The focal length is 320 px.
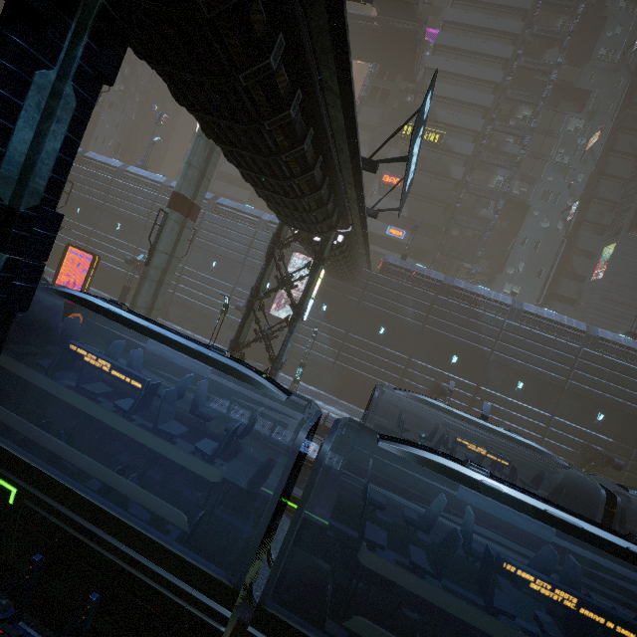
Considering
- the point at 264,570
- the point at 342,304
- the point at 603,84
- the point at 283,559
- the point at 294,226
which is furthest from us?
the point at 603,84

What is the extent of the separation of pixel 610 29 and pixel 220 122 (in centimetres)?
5635

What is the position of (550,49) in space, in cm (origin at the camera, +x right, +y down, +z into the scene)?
(2844, -3294, 3897)

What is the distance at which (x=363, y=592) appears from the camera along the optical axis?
705 cm

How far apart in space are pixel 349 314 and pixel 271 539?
2321cm

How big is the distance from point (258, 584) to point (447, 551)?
659 cm

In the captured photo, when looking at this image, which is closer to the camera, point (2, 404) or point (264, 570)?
point (2, 404)

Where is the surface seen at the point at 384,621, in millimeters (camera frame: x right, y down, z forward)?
(1358, 6219, 6535)

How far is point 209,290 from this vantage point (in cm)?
3195

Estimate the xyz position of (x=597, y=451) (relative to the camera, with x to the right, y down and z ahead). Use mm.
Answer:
(20640, 9823, 23547)

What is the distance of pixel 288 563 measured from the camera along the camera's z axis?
276 inches

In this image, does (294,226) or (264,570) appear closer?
(264,570)

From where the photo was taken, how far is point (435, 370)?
90.6 ft

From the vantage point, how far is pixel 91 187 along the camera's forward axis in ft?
116

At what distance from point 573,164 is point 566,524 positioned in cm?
4709

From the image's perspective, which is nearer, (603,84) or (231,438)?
(231,438)

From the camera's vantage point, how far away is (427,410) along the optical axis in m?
26.9

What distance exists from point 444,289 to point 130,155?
59.8 meters

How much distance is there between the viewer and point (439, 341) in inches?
1097

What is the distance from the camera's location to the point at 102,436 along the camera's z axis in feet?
25.5

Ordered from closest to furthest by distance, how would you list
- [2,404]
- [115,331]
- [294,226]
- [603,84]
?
1. [2,404]
2. [294,226]
3. [115,331]
4. [603,84]

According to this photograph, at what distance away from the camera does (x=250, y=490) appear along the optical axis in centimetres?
588

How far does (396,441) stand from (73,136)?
6.64 metres
